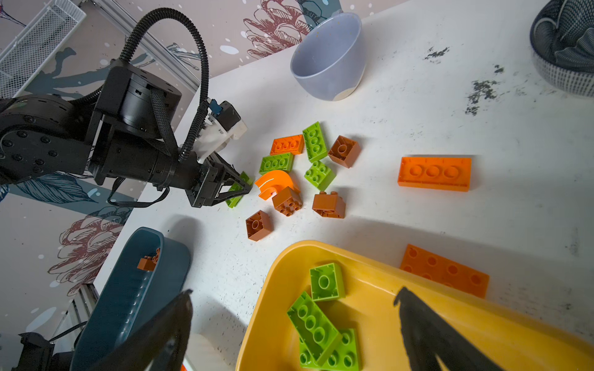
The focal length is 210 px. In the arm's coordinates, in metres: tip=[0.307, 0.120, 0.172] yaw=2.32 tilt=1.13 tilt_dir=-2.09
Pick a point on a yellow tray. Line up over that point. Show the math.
Yellow tray: pixel (370, 287)
Where the gripper would land: (378, 313)
Offset right in the picture ≈ -0.004 m
Offset up in the picture ≈ 0.023 m
Picture right, in the arm's axes = (cos(yaw), sin(yaw)) = (cos(2.32), sin(2.32)) = (-0.681, 0.732)
Picture up, in the arm's axes = (-sin(yaw), cos(yaw)) = (-0.732, -0.681)
Move = offset right × picture right + offset up × picture up = -0.004 × (-0.681, 0.732) + 0.023 × (-0.732, -0.681) = (-0.014, -0.019) m
New position = tip + move = (0.307, 0.120) + (-0.014, -0.019) = (0.293, 0.101) m
Length of the move = √((-0.014)² + (-0.019)²) = 0.024 m
Lined up before moving (within 0.02 m)? 0.024 ≥ 0.02, so no
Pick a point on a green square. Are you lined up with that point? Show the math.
Green square: pixel (326, 275)
Where the gripper would land: (378, 313)
Offset right in the picture ≈ -0.044 m
Offset up in the picture ≈ 0.036 m
Picture right, in the arm's axes = (cos(yaw), sin(yaw)) = (cos(2.32), sin(2.32)) = (-0.681, 0.732)
Picture up, in the arm's axes = (-sin(yaw), cos(yaw)) = (-0.732, -0.681)
Move = offset right × picture right + offset up × picture up = -0.044 × (-0.681, 0.732) + 0.036 × (-0.732, -0.681) = (0.004, -0.057) m
New position = tip + move = (0.307, 0.120) + (0.004, -0.057) = (0.311, 0.063) m
Length of the move = √(0.004² + (-0.057)²) = 0.057 m
Lined up (within 0.02 m)? 0.057 ≥ 0.02, so no
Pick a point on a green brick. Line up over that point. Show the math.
Green brick: pixel (320, 335)
Where the gripper would land: (378, 313)
Offset right in the picture ≈ -0.054 m
Offset up in the picture ≈ -0.017 m
Picture right, in the arm's axes = (cos(yaw), sin(yaw)) = (cos(2.32), sin(2.32)) = (-0.681, 0.732)
Picture up, in the arm's axes = (-sin(yaw), cos(yaw)) = (-0.732, -0.681)
Move = offset right × picture right + offset up × picture up = -0.054 × (-0.681, 0.732) + (-0.017) × (-0.732, -0.681) = (0.049, -0.028) m
New position = tip + move = (0.307, 0.120) + (0.049, -0.028) = (0.356, 0.092) m
Length of the move = √(0.049² + (-0.028)²) = 0.056 m
Lined up before moving (within 0.02 m)? 0.056 ≥ 0.02, so no
